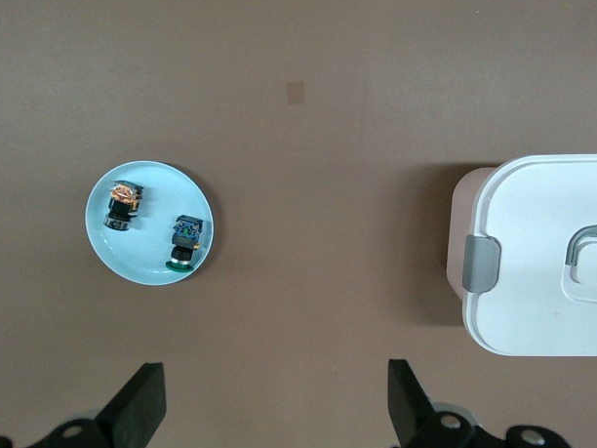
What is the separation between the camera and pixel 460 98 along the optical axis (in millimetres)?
523

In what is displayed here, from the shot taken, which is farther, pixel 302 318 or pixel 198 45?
pixel 302 318

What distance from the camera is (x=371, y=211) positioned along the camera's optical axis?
22.08 inches

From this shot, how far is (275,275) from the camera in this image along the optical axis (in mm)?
585

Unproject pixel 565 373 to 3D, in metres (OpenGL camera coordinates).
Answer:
(0.447, -0.250, -0.622)

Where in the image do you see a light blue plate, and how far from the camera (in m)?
[144, 264], 0.580 m

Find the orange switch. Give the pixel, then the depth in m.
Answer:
(124, 202), 0.531 m

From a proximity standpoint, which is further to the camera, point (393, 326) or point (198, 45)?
point (393, 326)

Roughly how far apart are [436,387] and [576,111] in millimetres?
474

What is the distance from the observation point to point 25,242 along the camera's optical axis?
575 millimetres

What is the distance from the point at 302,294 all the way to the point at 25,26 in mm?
533

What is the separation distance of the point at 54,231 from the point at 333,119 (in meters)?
0.449

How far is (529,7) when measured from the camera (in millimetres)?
496

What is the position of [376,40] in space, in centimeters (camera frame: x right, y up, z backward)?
(10.5, 24.8, -50.7)

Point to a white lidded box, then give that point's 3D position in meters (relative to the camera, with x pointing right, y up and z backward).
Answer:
[543, 260], at (0.270, -0.040, -0.410)

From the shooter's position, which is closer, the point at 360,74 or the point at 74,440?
the point at 74,440

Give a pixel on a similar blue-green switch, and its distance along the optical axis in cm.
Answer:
(185, 238), 54.0 cm

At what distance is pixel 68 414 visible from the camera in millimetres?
644

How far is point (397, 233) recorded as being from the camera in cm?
56.9

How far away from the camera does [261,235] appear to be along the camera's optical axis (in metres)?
0.570

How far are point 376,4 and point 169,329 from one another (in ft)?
1.857
